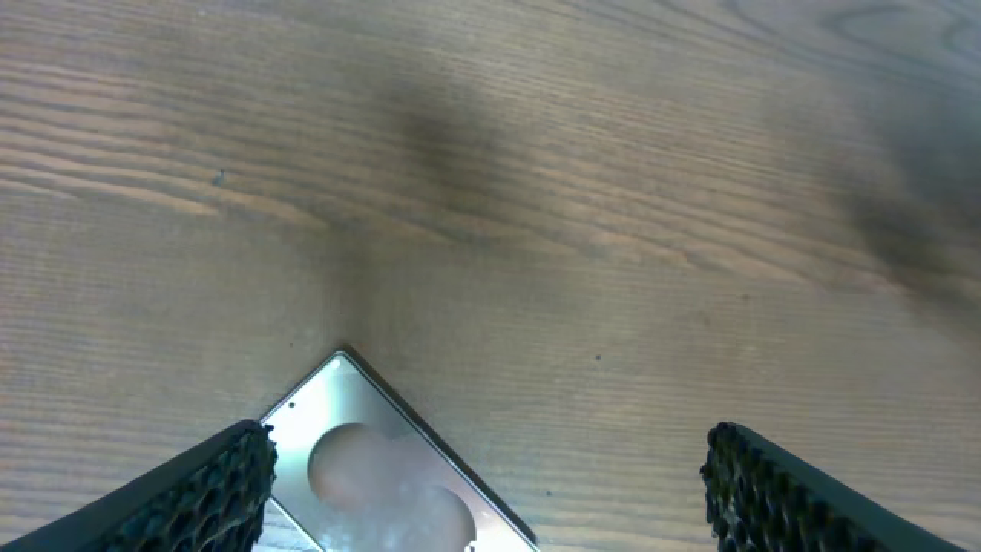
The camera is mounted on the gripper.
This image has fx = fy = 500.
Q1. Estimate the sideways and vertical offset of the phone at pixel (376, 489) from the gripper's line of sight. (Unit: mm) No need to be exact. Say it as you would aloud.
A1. sixty-three millimetres to the left; one hundred forty-eight millimetres down

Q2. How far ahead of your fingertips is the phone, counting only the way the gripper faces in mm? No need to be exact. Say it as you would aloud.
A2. one hundred eighteen millimetres

